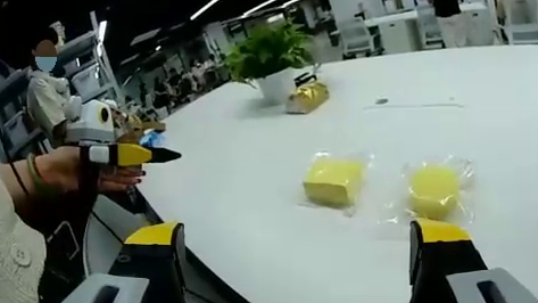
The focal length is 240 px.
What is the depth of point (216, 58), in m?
5.429
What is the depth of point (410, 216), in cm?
29.2
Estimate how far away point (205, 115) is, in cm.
128.6
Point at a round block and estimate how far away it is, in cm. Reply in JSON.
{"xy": [432, 189], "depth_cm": 27.4}
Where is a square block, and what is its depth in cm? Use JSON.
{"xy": [332, 182], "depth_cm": 36.5}
